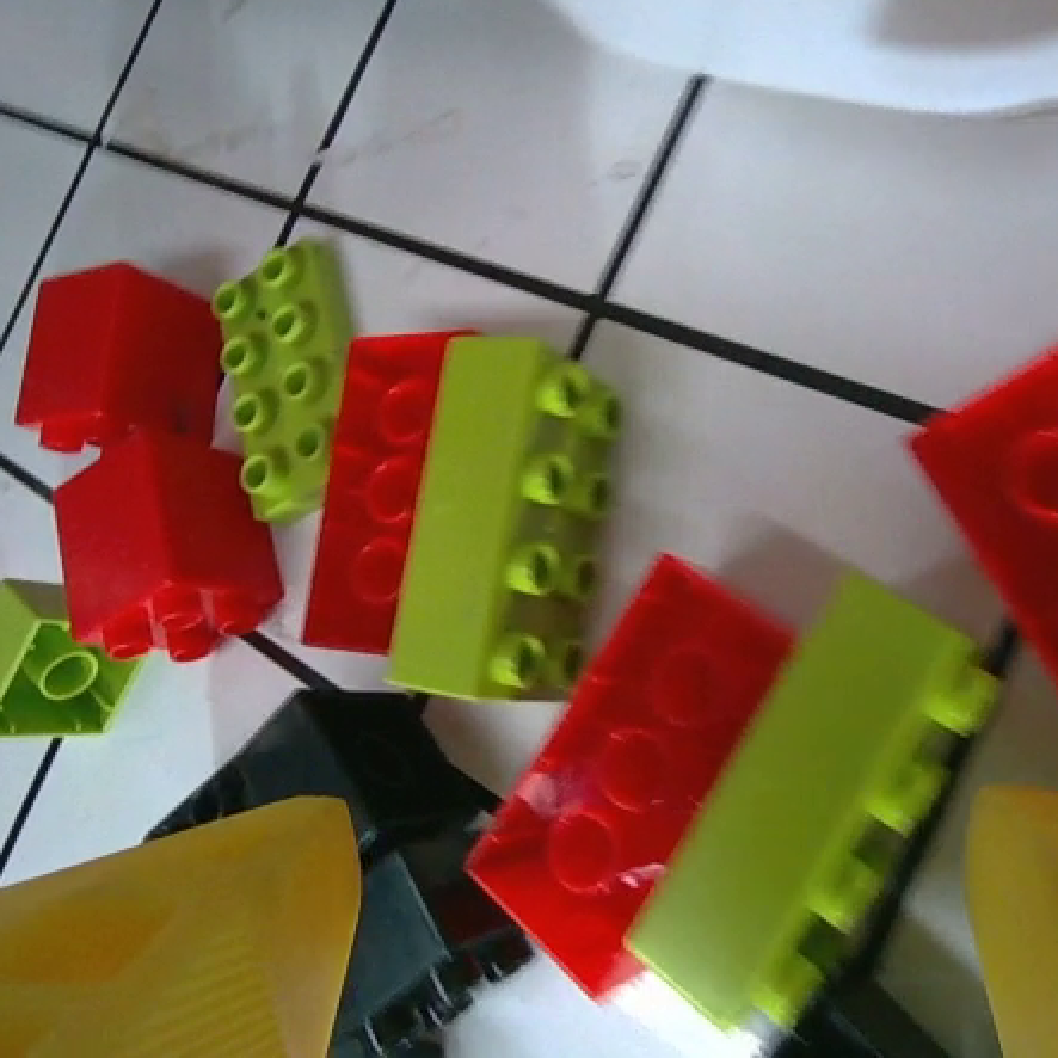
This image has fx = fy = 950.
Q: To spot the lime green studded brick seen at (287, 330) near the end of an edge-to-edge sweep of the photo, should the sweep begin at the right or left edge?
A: Right.
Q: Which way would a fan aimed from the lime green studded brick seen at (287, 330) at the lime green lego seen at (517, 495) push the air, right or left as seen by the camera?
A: Right.
